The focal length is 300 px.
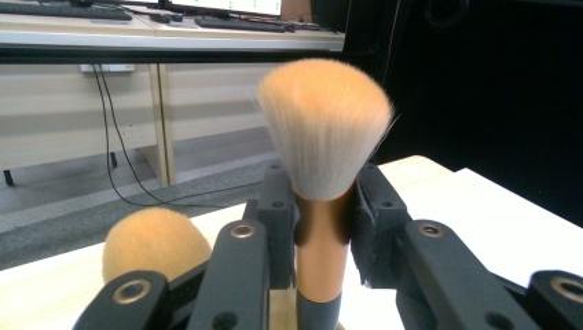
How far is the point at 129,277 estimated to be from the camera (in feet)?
0.20

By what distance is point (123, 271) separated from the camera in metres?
0.11

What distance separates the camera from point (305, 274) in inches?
4.01

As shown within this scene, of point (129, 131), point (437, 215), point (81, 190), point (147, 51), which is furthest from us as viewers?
point (81, 190)

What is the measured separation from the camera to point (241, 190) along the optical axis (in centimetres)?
159.0

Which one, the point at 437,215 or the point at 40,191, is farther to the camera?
the point at 40,191

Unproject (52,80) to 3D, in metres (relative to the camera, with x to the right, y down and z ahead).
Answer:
(-0.816, -0.290, 1.010)

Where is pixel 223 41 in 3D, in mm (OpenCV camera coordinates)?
(-290, -521, 1256)

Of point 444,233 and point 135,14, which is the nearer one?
point 444,233

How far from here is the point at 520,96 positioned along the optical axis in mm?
1079

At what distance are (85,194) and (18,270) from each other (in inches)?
48.58

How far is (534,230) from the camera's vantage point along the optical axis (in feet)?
1.48

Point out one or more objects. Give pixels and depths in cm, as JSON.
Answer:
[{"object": "brush", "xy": [323, 171], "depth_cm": 7.8}]

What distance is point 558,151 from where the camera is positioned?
1006 mm

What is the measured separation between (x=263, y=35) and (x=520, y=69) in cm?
104.9

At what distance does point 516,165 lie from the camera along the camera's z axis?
1.12 meters

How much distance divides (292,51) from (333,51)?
23.2 cm

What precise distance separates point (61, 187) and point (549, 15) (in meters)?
2.05
